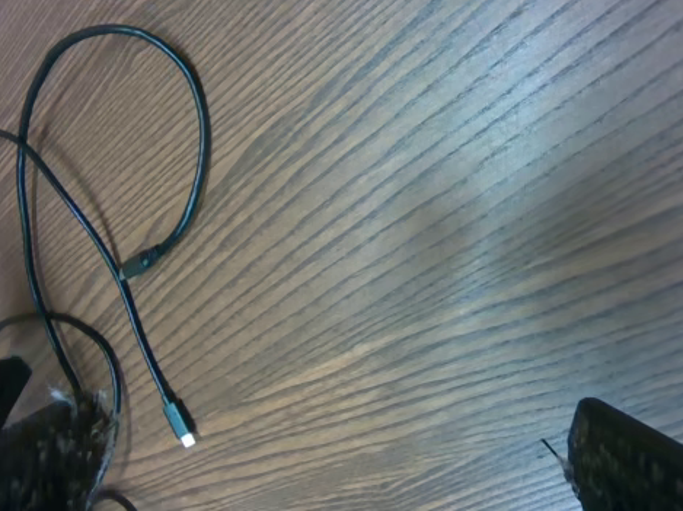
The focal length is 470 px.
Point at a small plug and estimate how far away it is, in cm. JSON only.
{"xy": [175, 409], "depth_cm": 30.1}
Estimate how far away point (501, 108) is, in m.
0.197
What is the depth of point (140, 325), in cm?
30.4
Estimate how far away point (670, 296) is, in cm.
18.6
